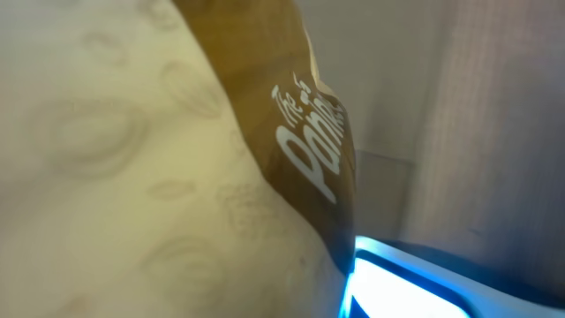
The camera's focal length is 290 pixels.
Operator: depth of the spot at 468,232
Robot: Close to 215 mm.
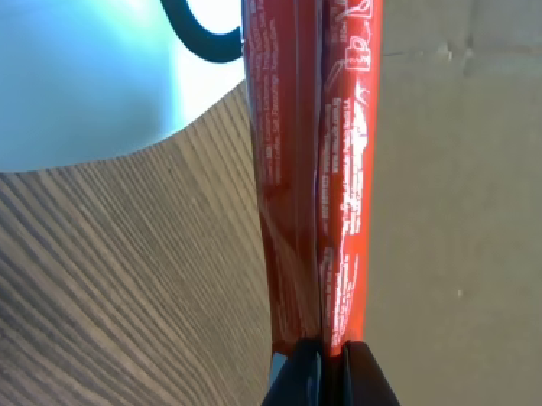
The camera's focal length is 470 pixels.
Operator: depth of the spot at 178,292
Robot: Close to 200 mm.
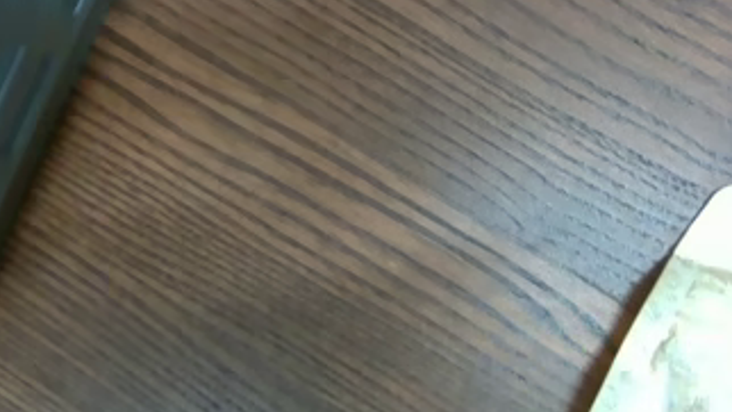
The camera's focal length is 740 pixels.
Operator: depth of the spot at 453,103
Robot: Close to 224 mm.
